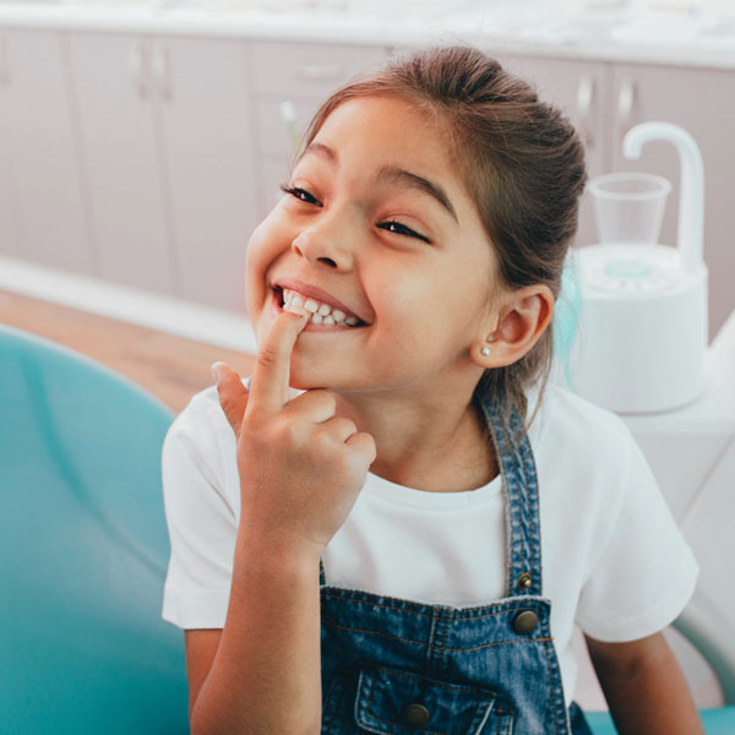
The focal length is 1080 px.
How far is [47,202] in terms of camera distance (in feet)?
12.7

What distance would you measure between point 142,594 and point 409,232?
0.48 m

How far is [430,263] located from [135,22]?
105 inches

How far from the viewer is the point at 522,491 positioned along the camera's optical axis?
98 cm

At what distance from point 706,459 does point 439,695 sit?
1.84 ft

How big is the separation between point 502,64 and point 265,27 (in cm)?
218

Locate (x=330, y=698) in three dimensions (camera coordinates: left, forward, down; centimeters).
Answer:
(3, 98, 30)

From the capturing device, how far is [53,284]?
3951mm

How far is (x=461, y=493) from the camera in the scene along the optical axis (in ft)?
3.23

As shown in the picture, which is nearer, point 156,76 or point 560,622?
point 560,622

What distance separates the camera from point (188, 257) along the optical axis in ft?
11.5

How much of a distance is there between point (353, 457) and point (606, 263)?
77cm

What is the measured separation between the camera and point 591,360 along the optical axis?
1.38m

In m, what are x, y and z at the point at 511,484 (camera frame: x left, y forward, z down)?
(-0.13, 0.98, 0.11)

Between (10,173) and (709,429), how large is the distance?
10.5ft

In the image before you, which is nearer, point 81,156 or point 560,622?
point 560,622

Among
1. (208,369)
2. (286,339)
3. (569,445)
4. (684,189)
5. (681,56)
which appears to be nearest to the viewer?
(286,339)

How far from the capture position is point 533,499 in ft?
3.23

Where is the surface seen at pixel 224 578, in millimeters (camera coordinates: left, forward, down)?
(126, 947, 186)

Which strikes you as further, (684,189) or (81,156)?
(81,156)

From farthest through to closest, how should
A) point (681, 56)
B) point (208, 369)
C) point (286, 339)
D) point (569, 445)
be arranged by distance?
point (208, 369) → point (681, 56) → point (569, 445) → point (286, 339)

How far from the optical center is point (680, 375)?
138 cm

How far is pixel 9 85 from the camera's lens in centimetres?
373
